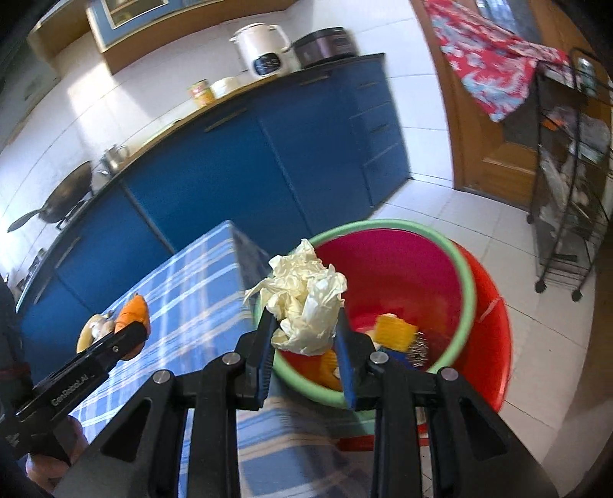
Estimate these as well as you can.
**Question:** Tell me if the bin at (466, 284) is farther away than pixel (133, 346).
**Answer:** Yes

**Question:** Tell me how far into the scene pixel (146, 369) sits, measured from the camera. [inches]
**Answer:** 10in

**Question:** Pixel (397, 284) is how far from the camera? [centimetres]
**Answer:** 37cm

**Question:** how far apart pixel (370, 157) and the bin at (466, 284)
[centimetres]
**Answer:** 98cm

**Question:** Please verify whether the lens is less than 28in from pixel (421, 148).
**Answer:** No

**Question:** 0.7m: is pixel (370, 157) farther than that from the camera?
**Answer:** Yes

